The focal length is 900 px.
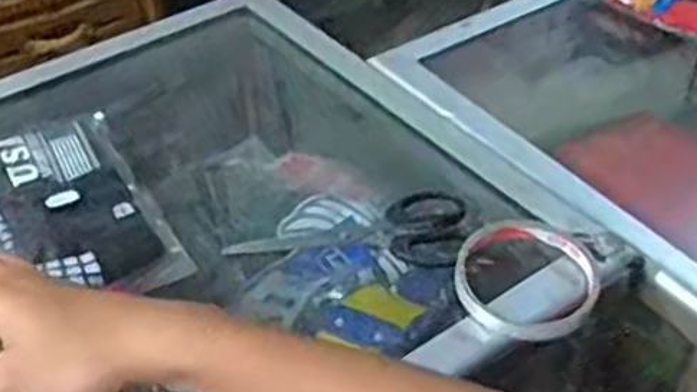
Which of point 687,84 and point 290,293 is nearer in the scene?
point 290,293

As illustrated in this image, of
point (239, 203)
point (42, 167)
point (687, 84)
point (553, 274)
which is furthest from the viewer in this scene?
point (687, 84)

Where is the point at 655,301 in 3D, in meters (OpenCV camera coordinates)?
(0.196, 0.067, 0.562)

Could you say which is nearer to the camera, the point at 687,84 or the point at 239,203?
the point at 239,203

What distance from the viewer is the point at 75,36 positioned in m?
1.718

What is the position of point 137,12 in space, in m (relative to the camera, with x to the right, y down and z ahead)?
(-0.394, -0.342, 1.750)

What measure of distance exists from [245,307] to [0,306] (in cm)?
25.5

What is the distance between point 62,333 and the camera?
15.02 inches

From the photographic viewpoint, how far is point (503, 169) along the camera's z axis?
0.620 meters

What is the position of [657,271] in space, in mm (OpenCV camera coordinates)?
(198, 48, 566)

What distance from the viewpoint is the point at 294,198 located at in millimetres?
692

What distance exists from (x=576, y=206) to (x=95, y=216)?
309 millimetres

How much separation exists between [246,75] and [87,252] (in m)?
0.354

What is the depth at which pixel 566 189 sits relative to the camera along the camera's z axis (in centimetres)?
60.9

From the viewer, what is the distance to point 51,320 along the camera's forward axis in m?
0.388

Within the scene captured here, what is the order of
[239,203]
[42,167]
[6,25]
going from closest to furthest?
[42,167], [239,203], [6,25]

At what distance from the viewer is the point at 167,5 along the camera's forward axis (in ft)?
5.880

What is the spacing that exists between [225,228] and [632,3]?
399 millimetres

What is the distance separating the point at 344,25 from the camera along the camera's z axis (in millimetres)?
2134

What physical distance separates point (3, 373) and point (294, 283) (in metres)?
0.280

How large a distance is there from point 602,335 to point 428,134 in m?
0.187

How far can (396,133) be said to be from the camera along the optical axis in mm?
686

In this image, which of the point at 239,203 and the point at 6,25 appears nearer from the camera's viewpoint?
the point at 239,203
